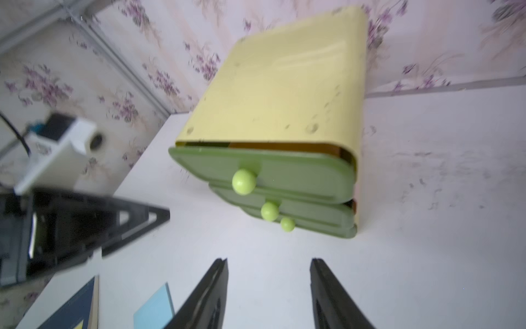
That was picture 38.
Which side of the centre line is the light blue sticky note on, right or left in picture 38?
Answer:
left
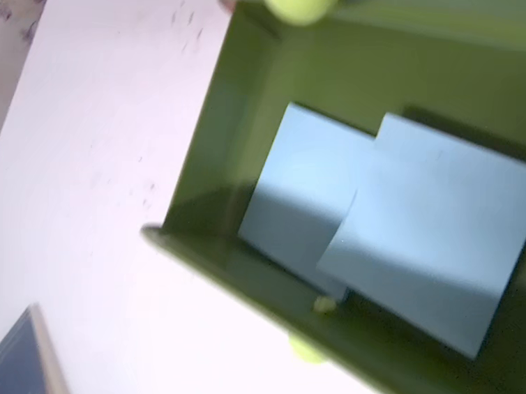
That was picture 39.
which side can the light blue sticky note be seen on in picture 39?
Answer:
right
